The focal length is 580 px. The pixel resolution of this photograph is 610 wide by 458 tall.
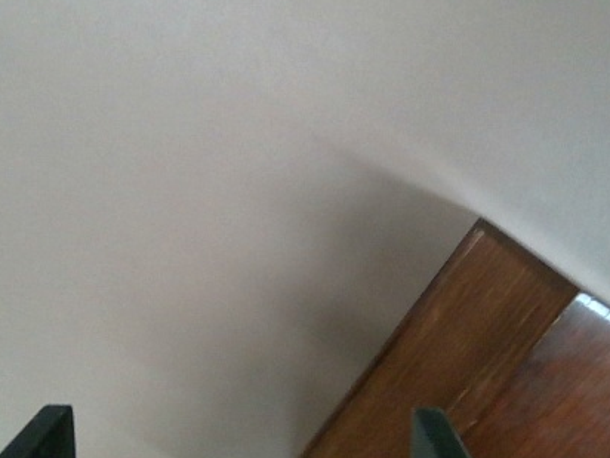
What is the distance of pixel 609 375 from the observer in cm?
38.2

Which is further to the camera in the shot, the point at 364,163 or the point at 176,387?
the point at 176,387

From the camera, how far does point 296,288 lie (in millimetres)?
591

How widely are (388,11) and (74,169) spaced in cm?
34.0

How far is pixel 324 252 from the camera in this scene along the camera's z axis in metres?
0.58

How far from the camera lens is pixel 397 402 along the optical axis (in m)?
0.51

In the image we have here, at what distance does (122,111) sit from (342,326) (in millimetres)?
310

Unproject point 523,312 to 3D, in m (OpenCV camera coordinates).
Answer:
(0.154, 0.058, 0.413)

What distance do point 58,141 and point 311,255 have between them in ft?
0.91

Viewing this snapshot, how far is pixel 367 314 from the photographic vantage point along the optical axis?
1.964 ft

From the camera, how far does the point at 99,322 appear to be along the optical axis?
598mm

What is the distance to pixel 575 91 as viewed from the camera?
0.55 metres

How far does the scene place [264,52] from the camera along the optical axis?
537mm

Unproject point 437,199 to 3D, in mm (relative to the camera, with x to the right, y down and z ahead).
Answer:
(130, -29, 571)

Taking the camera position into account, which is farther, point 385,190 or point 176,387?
point 176,387

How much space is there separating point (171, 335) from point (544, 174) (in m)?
0.41

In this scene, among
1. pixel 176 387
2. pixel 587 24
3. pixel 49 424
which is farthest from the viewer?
pixel 176 387

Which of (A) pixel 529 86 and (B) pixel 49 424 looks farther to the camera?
(A) pixel 529 86

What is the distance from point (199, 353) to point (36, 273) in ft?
0.62

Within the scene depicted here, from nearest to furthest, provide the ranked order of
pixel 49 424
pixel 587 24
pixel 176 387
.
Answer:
pixel 49 424
pixel 587 24
pixel 176 387

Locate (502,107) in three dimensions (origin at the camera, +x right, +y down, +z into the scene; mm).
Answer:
(187, -116, 551)

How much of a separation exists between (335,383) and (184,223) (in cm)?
23.3

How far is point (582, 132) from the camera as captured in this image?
21.95 inches
